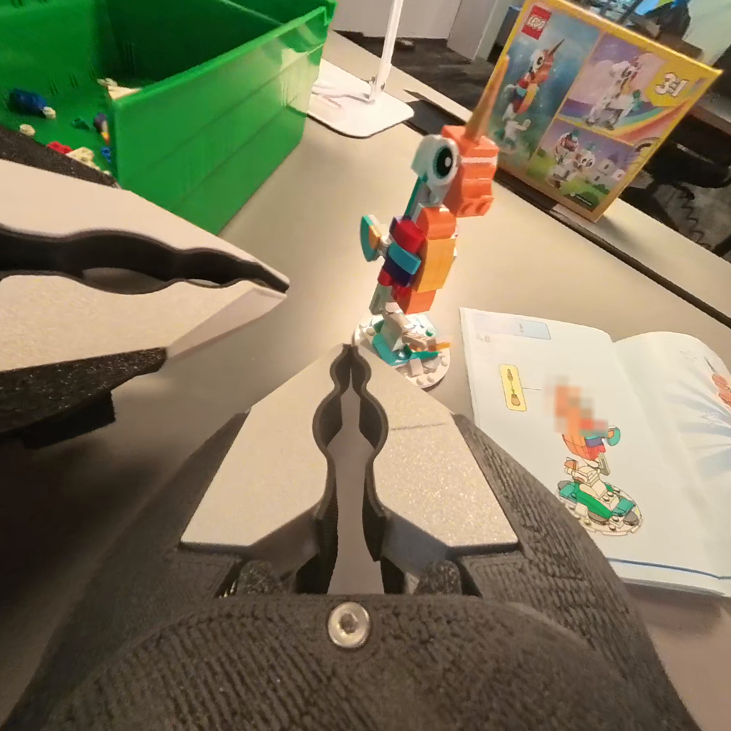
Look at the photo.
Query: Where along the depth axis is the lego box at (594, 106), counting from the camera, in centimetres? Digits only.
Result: 38.6
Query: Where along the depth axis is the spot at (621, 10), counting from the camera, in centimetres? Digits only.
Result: 458.1
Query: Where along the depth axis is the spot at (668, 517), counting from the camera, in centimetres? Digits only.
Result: 19.1
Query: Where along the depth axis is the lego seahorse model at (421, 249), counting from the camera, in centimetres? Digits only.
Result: 16.4
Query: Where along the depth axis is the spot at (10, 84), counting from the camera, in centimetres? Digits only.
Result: 25.6
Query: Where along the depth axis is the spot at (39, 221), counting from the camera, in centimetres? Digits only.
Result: 9.4
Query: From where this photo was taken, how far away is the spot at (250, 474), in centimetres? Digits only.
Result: 7.7
